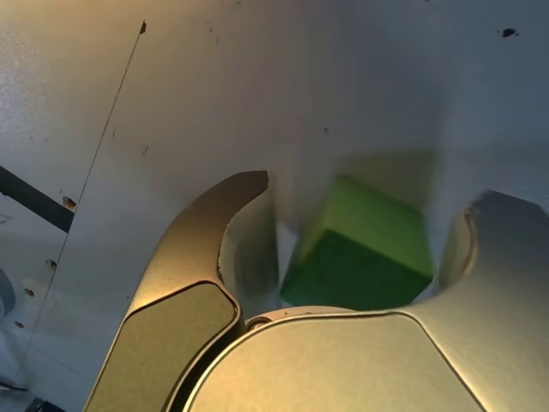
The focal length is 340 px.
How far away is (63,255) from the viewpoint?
214mm

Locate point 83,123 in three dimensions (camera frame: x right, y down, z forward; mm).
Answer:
(-88, -39, 155)

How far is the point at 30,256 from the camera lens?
0.737ft

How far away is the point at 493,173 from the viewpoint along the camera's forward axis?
0.395ft

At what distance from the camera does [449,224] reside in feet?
0.443

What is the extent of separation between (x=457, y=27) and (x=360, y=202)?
0.062 metres

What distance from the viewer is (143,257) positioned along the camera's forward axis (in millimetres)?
195

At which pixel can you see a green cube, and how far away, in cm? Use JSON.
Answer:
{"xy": [364, 245], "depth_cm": 10.2}

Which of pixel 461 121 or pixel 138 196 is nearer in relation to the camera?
pixel 461 121

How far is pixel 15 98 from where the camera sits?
6.22 inches

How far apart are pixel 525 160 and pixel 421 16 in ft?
0.202

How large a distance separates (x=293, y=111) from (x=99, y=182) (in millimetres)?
110

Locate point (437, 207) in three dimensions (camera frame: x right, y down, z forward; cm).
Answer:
(6.6, 0.0, 13.2)

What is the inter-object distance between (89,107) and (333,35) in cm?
11.1

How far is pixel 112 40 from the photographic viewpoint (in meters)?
0.131

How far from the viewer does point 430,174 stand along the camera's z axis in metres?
0.126

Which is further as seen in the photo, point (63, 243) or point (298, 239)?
point (63, 243)

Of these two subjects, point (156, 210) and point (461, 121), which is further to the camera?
point (156, 210)
